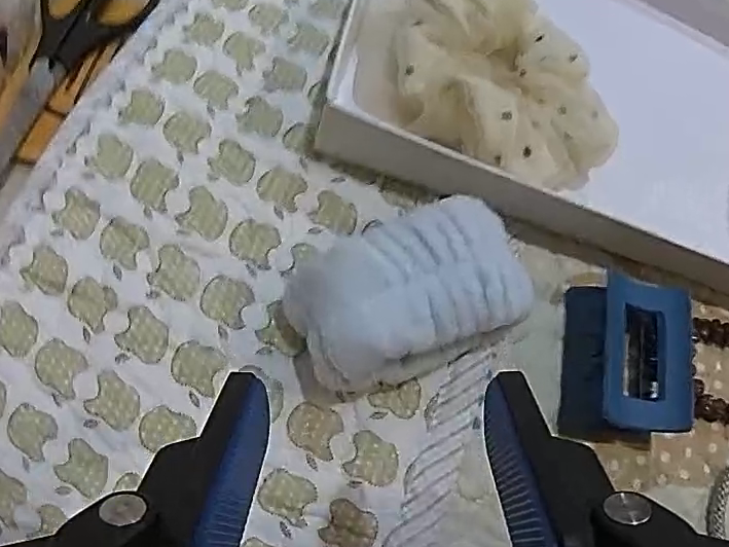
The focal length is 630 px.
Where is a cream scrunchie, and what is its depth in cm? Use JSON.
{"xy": [489, 81], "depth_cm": 25.7}
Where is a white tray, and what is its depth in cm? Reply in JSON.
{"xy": [700, 85], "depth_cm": 35.3}
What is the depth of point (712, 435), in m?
0.25
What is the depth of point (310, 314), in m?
0.20
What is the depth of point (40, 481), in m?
0.17
